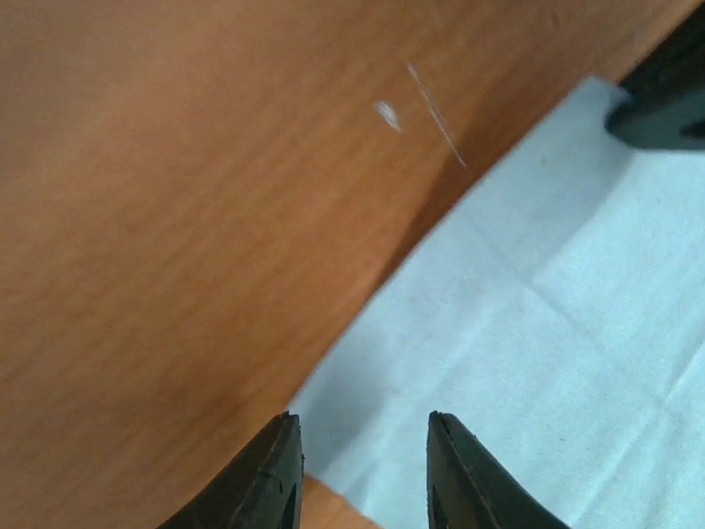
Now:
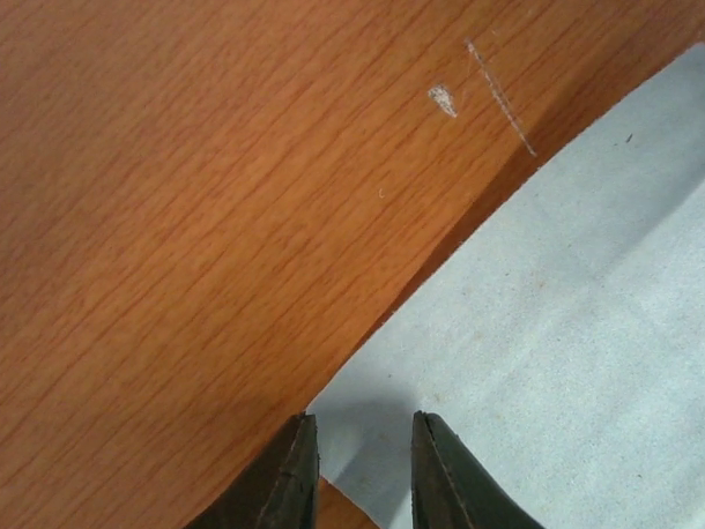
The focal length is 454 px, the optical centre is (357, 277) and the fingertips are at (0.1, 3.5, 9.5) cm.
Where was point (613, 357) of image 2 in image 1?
[536, 344]
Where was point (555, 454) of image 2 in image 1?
[494, 428]
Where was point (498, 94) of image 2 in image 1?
[434, 111]
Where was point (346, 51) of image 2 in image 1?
[303, 66]
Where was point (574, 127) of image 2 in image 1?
[495, 144]
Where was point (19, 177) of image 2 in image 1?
out of view
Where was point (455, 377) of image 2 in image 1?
[411, 372]
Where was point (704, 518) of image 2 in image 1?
[611, 466]
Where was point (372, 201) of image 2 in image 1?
[326, 201]
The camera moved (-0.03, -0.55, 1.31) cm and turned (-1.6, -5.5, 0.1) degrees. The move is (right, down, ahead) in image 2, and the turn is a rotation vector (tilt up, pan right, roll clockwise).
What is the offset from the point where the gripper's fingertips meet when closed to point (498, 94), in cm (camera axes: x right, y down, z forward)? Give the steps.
In image 1: (434, 111)
Lens distortion: small, but the shift is too small to rely on once the turn is undone
Depth ≈ 10.1 cm
Right of the camera = (x - centre x) × depth / focal length = (498 - 357) × 10.1 / 454 = 3.1 cm
Down from the camera = (y - centre y) × depth / focal length = (94 - 277) × 10.1 / 454 = -4.1 cm
Offset = (right, down, depth) - fingertips = (3.1, -4.1, 10.1) - (0.1, 3.5, 9.5) = (3.0, -7.6, 0.6) cm
Would closing now pinch that exact spot? no
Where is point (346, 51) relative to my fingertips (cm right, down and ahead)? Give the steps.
In image 1: (303, 66)
Lens distortion: small
With the camera's turn undone = (303, 66) rotated by (1.6, 5.5, -0.1) degrees = (346, 52)
Shift in y = 52 - 51 = 1 px, too small to triangulate
Depth ≈ 10.0 cm
Right of the camera = (x - centre x) × depth / focal length = (346 - 357) × 10.0 / 454 = -0.2 cm
Down from the camera = (y - centre y) × depth / focal length = (51 - 277) × 10.0 / 454 = -5.0 cm
Offset = (right, down, depth) - fingertips = (-0.2, -5.0, 10.0) - (0.1, 3.5, 9.5) = (-0.3, -8.5, 0.5) cm
Would closing now pinch that exact spot? no
